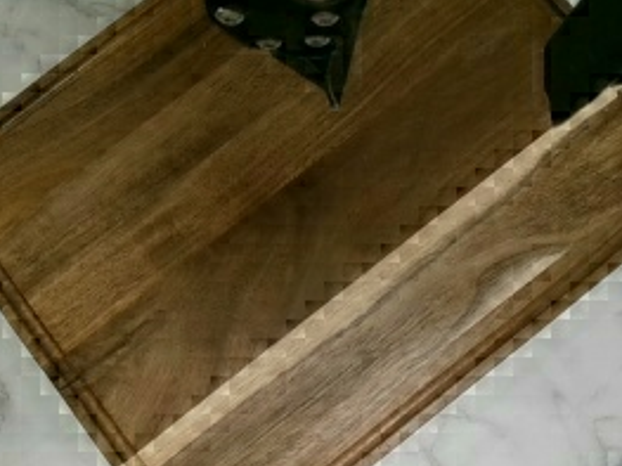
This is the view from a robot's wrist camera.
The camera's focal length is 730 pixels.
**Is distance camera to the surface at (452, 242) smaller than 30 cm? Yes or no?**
no

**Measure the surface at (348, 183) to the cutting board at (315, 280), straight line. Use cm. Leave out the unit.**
6.3

